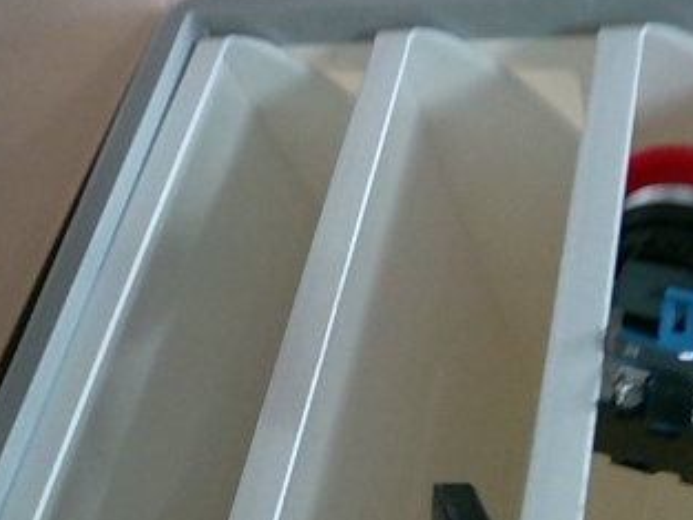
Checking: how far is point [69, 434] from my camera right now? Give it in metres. Close to 0.228m.
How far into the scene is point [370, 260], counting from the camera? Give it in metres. Looks like 0.247m.
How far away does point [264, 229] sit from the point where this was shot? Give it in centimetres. 30.0cm or so.
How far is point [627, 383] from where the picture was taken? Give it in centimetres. 20.1cm from the camera.
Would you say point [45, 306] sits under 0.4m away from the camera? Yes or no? Yes
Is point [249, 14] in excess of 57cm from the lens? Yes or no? No
